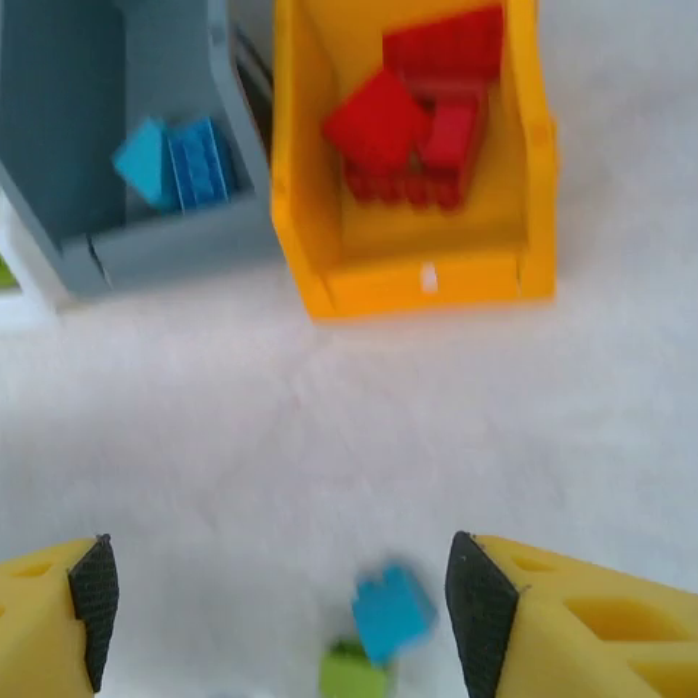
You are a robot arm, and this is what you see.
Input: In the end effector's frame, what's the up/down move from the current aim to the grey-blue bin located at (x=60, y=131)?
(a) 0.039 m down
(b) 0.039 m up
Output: b
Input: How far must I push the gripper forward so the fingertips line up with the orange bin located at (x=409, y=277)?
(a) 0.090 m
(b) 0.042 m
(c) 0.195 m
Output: c
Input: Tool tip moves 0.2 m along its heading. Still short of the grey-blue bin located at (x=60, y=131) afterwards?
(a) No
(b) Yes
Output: b
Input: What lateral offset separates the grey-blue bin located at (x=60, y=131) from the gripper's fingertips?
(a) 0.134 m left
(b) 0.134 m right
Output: a
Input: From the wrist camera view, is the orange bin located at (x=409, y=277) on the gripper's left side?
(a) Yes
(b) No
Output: b
